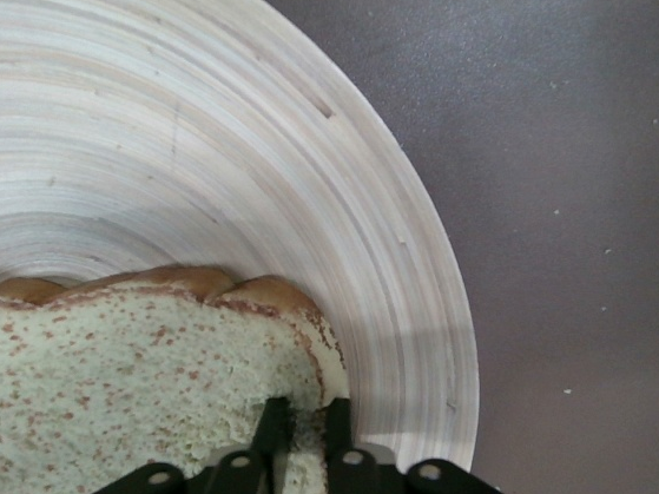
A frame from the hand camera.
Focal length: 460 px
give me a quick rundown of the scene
A slice of bread with a brown crust sits on a pale round plate with a streaky, wood-like finish. Black gripper fingers reach in from the bottom, at the right part of the slice. The plate is on a dark grey-brown surface with a few light crumbs scattered on it.
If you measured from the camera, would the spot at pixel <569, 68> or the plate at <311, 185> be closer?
the plate at <311, 185>
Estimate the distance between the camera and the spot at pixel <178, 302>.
14.9 cm
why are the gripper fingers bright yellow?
They aren't, they're black
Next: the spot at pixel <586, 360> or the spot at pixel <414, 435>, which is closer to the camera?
the spot at pixel <414, 435>
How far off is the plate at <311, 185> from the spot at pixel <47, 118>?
8.7 cm
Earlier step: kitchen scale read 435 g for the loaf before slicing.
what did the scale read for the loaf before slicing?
435 g
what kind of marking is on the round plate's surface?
Concentric streaky rings, like wood grain
